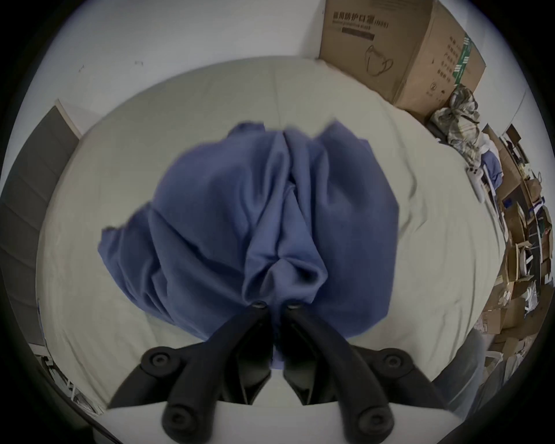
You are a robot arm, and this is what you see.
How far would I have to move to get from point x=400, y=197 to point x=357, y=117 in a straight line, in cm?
20.5 centimetres
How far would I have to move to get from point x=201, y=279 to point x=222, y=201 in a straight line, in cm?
6.9 centimetres
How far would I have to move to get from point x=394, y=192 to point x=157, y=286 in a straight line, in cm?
31.7 centimetres
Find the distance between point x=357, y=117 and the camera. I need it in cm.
27.5 centimetres
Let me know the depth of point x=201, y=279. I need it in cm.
12.4 centimetres
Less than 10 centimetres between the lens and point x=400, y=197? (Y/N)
N
